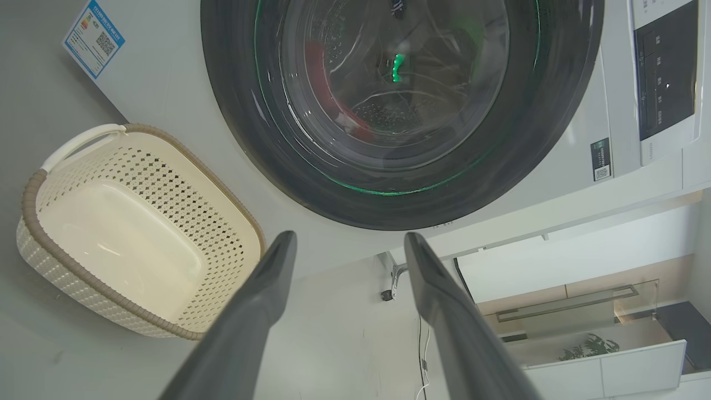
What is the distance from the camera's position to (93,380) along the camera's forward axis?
0.319m

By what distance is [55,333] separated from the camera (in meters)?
0.305

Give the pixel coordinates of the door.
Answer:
[250,139]

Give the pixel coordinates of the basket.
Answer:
(122, 238)

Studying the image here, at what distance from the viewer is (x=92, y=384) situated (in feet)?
1.041

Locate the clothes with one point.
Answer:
(316, 61)

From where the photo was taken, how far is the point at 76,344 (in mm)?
319

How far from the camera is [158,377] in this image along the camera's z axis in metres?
0.387
